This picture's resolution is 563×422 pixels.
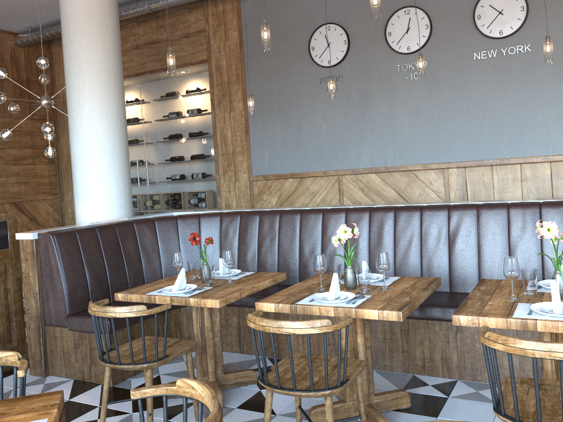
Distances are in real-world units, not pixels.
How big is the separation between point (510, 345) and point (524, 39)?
15.6 feet

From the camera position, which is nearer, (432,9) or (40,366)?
(40,366)

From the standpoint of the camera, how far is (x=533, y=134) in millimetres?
5860

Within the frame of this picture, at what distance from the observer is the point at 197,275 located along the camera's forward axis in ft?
12.9

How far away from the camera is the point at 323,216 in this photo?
15.6ft

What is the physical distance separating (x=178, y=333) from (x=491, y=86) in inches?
166

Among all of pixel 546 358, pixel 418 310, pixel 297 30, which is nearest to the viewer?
pixel 546 358

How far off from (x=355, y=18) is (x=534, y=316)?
5.09 meters

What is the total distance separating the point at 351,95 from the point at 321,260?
3.97m

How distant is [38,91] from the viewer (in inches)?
360

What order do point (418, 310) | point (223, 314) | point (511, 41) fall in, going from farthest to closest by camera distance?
point (511, 41) → point (223, 314) → point (418, 310)

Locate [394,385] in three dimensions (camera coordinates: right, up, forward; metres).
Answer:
(0.76, -1.18, 3.76)

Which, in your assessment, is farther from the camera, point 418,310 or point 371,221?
point 371,221

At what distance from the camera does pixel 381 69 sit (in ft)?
21.6

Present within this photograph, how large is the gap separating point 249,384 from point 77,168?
3.04 m

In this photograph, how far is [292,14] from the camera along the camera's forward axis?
7091 millimetres

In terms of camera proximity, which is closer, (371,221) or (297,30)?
(371,221)

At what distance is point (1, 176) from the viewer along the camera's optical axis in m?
8.56

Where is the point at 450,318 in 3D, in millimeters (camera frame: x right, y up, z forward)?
(1141, -726, 3740)

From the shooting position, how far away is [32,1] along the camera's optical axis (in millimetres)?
7368

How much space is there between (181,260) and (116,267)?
1.15 meters

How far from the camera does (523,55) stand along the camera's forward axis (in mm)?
5828

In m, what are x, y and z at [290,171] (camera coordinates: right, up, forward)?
(0.12, 0.53, 7.32)
